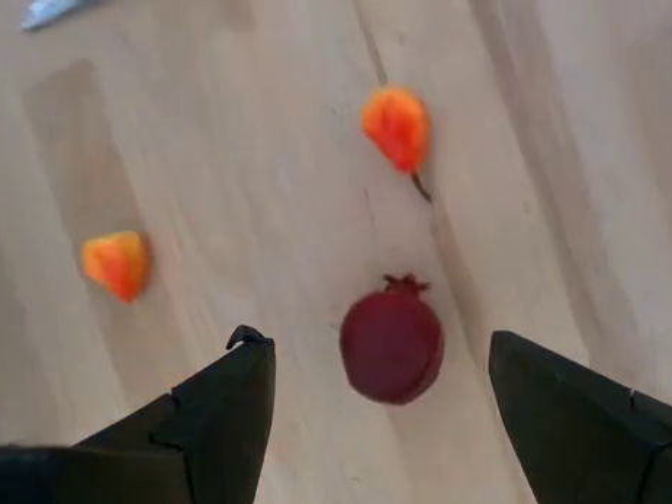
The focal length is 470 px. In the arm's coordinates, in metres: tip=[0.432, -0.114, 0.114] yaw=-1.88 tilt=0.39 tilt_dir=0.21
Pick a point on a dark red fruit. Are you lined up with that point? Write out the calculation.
Dark red fruit: pixel (391, 344)
Where the gripper would land: (402, 313)
Offset right in the image ≈ -0.004 m
Offset up in the image ≈ -0.012 m
Image right, in the arm's axes = (cos(yaw), sin(yaw)) = (cos(-1.88), sin(-1.88)) = (-0.304, -0.953)
Image up, in the arm's axes = (-sin(yaw), cos(yaw)) = (0.953, -0.304)
Move = offset right * image right + offset up * image up = -0.004 * (-0.304, -0.953) + (-0.012) * (0.953, -0.304) = (-0.010, 0.007) m
Goal = tip + move = (0.432, -0.114) + (-0.010, 0.007) = (0.422, -0.107) m
Distance to move = sqrt((-0.010)^2 + 0.007^2) = 0.012 m
Lined up (within 0.02 m)? 0.012 < 0.02, so yes
